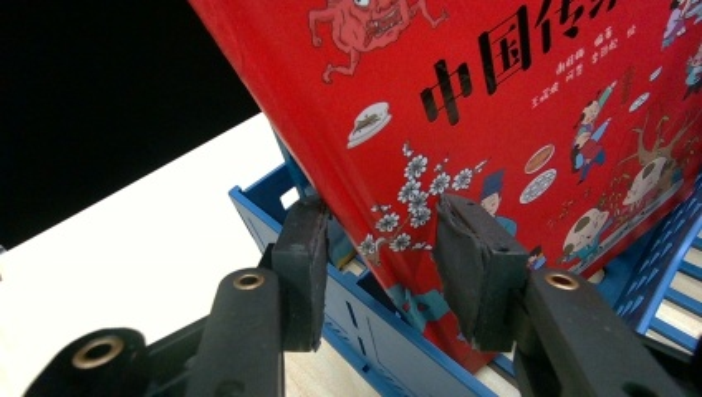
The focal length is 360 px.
- From the viewpoint of this shot, is the spot at (336, 368) under 10 cm away?
- no
- How far does the spot at (313, 95) lie from the point of view of this shot? A rough figure will do.
- about 7 cm
- Tell me how far it is between the spot at (416, 306) and the spot at (386, 143). A rough figure will do.
- about 6 cm
- Tell me: the spot at (292, 267) or the spot at (416, 306), which is nearer the camera?
- the spot at (292, 267)
- Is it the spot at (386, 143) or the spot at (697, 285) that's closer to the camera?
- the spot at (386, 143)
